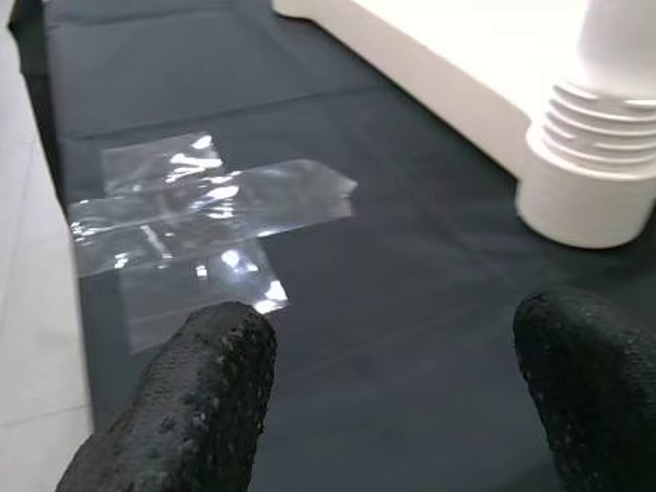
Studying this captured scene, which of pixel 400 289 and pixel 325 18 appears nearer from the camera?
pixel 400 289

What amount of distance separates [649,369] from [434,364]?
12.9 cm

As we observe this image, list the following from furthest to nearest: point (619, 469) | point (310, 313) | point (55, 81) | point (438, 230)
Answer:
point (55, 81)
point (438, 230)
point (310, 313)
point (619, 469)

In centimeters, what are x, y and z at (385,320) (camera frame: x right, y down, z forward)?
(2.1, 2.7, 21.2)

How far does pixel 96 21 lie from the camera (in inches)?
17.79

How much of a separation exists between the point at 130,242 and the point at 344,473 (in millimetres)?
137

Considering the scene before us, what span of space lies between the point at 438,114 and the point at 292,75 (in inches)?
3.90

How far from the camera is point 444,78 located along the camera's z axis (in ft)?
1.094

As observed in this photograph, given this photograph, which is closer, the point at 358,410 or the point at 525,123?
the point at 358,410

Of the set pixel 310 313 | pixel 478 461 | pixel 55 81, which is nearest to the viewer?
pixel 478 461

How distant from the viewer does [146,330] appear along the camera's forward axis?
208mm

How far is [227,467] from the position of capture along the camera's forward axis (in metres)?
0.073

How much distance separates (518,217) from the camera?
262 millimetres

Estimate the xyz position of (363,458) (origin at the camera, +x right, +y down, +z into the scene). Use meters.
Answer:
(0.010, 0.061, 0.166)

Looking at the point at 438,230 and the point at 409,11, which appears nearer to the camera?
the point at 438,230

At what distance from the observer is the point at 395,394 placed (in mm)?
185

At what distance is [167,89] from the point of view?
36.1 centimetres

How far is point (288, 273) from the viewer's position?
0.763ft

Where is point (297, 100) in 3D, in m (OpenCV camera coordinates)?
(-0.017, -0.085, 0.351)

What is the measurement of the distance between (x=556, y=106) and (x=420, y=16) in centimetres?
16.3

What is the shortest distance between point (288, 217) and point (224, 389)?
190 mm

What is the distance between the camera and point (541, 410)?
95 mm
